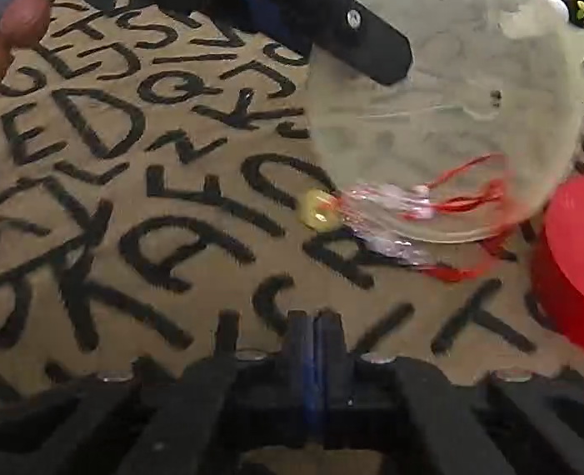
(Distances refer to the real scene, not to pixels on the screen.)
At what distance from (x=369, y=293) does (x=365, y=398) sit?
3.43 inches

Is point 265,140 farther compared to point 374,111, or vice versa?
point 265,140

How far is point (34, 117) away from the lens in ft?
0.802

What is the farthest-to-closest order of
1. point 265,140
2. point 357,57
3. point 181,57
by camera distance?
point 181,57 > point 265,140 > point 357,57

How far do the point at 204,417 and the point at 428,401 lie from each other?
0.101ft

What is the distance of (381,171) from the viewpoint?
0.177 meters

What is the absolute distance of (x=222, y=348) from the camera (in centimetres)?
16.8

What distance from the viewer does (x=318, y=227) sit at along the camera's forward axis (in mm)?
203

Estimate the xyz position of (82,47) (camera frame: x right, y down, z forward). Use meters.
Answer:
(-0.107, -0.094, 0.290)

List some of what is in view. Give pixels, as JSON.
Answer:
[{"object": "red-string beaded trinket", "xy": [417, 204]}]

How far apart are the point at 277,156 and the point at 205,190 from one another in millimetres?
32

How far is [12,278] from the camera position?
182mm

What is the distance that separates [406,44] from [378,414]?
106mm

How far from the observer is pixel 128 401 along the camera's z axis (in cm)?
8.4

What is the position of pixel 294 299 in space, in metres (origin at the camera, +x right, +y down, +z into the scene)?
(0.001, 0.018, 0.181)

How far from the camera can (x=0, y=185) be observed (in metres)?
0.213

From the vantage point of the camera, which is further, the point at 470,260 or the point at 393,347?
the point at 470,260

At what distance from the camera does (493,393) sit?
86mm
